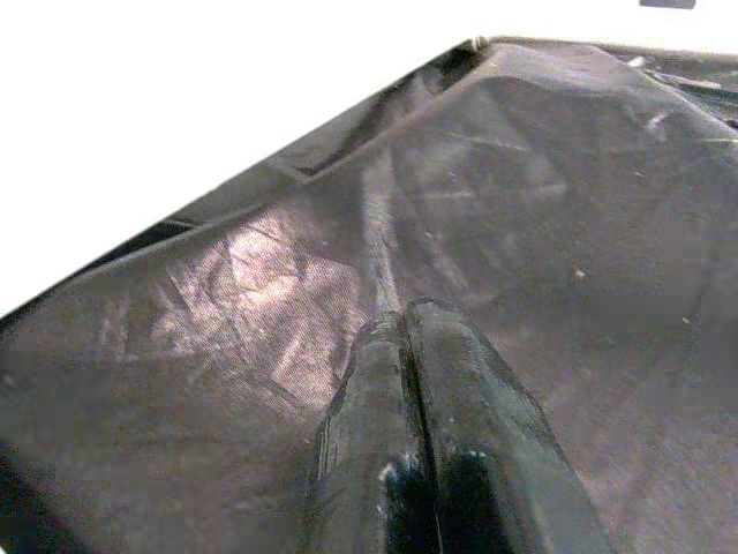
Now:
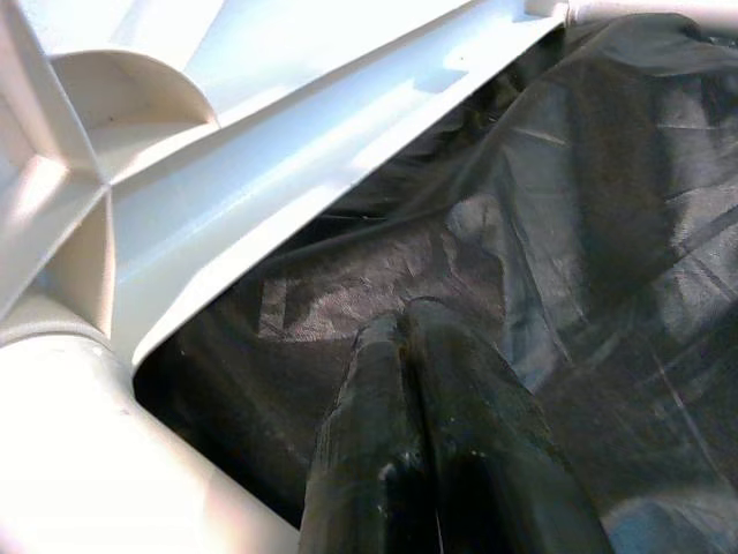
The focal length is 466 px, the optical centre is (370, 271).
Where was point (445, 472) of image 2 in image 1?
on the gripper
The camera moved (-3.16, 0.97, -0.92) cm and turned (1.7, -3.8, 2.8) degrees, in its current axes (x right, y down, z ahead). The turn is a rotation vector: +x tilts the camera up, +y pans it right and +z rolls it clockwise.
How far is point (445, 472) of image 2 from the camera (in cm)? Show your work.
In image 1: it moves with the camera, so can't triangulate
Estimated depth ≈ 5.9 cm
